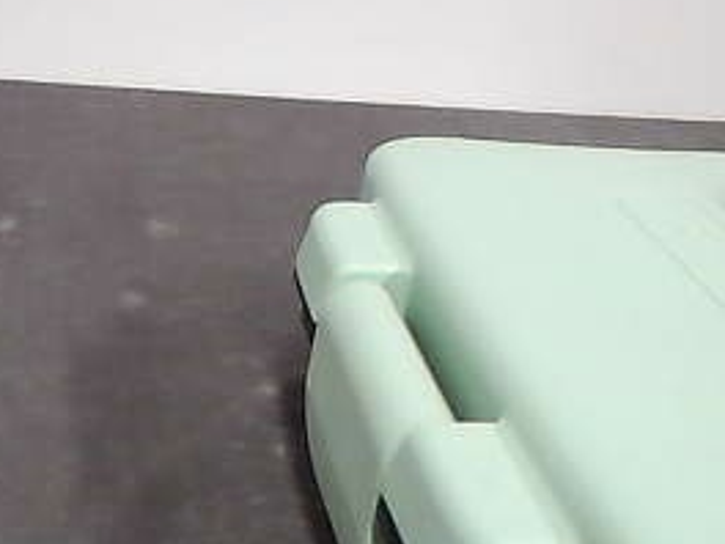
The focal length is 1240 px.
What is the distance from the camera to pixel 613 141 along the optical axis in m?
0.728

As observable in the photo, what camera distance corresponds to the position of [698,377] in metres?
0.284

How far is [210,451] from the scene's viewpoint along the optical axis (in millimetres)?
385

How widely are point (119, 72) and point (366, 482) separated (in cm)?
47.8

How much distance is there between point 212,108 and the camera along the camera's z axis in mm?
697

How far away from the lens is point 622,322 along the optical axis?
30.6 cm

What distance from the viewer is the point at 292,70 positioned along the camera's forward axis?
29.01 inches

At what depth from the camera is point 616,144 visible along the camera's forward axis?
72.8cm

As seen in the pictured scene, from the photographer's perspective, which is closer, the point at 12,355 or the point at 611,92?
the point at 12,355

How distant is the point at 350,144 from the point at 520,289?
0.365m

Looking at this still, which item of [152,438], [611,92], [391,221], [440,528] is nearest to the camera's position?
[440,528]

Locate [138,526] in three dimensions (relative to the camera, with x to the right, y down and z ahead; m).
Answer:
(-0.063, 0.072, 0.347)

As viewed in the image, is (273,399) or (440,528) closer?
(440,528)

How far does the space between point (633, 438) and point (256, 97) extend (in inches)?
19.58

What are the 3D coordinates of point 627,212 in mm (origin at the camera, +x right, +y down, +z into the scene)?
(79, -17, 375)

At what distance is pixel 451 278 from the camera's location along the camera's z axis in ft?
1.063

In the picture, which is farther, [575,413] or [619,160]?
[619,160]

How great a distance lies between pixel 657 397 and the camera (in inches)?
10.77

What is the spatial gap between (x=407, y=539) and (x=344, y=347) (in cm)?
7.4

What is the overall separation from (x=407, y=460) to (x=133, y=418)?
0.522ft

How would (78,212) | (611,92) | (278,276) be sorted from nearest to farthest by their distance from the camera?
(278,276)
(78,212)
(611,92)

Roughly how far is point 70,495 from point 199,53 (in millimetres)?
409

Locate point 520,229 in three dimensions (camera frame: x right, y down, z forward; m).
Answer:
(0.044, -0.012, 0.353)
